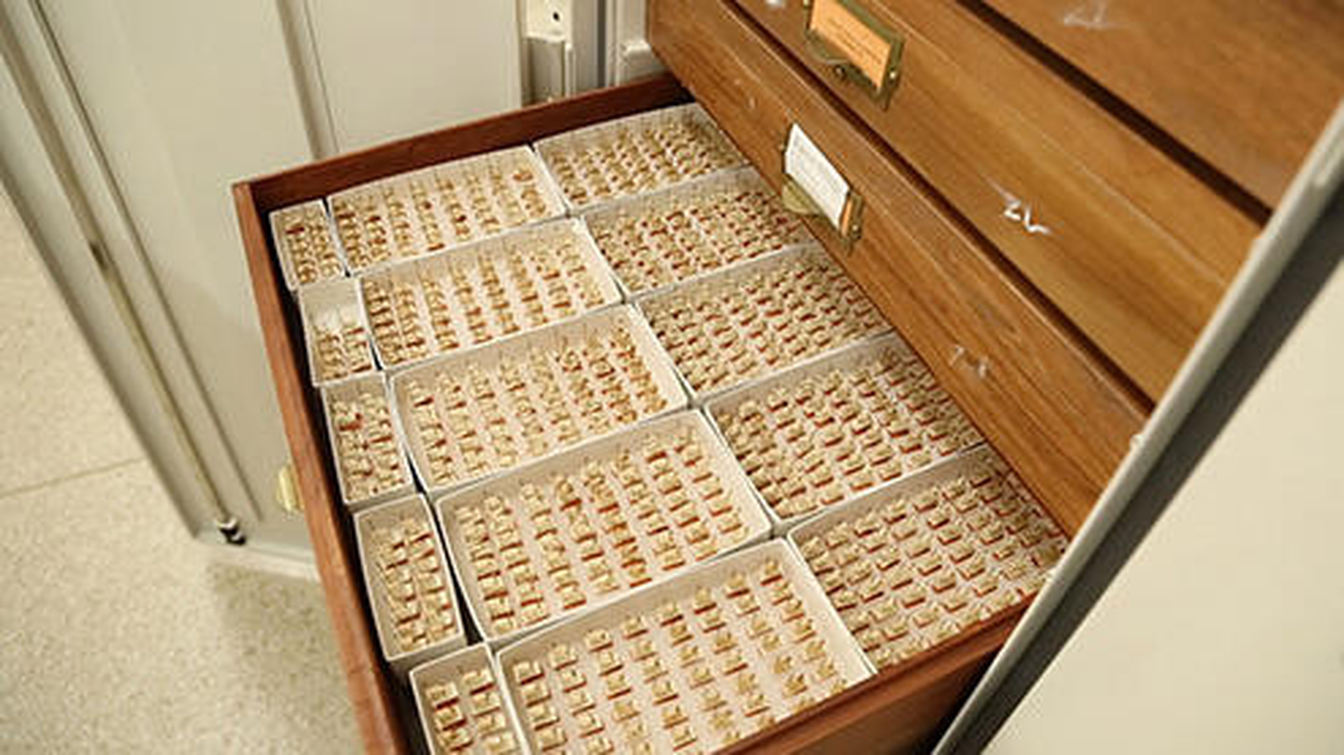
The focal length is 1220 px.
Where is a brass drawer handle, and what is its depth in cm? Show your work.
Location: (818, 188)
Edge pixels: (786, 137), (856, 240)
Apparent size = √((856 - 786)² + (240 - 137)²) = 125 px
Physical size ≈ 7.2 cm
Distance from the camera = focal length × physical size / apparent size = 1220 × 7.2 / 125 = 70.3 cm
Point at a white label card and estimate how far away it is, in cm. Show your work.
Location: (815, 175)
Edge pixels: (788, 131), (840, 218)
Apparent size = √((840 - 788)² + (218 - 131)²) = 101 px
Physical size ≈ 5.8 cm
Distance from the camera = focal length × physical size / apparent size = 1220 × 5.8 / 101 = 70.1 cm
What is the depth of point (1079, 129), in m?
0.524
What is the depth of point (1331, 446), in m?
0.400
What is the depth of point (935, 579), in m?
0.668
